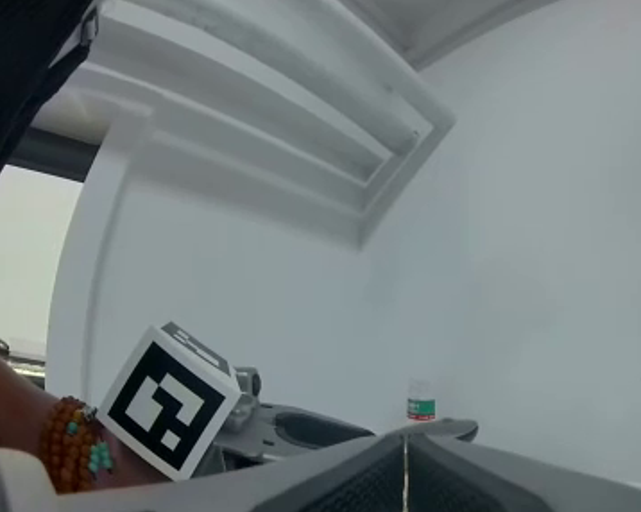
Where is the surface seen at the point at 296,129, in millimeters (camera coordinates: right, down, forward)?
(-124, -560, 1223)

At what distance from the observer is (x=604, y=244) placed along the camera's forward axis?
0.418 metres

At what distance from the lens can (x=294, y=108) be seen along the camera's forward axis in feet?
3.698

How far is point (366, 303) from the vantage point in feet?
3.706

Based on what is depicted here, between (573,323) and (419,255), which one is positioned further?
(419,255)

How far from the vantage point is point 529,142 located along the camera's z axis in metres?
0.668

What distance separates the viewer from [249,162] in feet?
3.684

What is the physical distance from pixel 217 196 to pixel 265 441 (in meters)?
0.992

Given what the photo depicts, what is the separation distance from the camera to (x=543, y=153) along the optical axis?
0.619 metres

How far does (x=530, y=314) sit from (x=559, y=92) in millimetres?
740

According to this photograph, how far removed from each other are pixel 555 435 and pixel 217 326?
1037 millimetres

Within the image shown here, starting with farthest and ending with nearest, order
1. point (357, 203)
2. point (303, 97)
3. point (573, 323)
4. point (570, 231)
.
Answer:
point (357, 203) → point (303, 97) → point (570, 231) → point (573, 323)

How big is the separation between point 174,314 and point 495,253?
0.997 meters

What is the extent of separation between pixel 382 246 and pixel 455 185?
39.6 cm

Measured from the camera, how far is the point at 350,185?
1375 mm

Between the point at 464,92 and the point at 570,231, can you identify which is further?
the point at 464,92

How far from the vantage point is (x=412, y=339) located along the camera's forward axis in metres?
0.859

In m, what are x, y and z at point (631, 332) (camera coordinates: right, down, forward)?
(0.641, 0.135, 0.313)

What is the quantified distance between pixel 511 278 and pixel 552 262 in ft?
0.399

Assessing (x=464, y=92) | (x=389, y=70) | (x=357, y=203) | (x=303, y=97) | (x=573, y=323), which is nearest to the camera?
(x=573, y=323)

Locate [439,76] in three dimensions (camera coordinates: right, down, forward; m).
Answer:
(0.515, -0.907, 1.154)

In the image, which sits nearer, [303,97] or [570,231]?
[570,231]

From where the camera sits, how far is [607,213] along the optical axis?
0.424 m
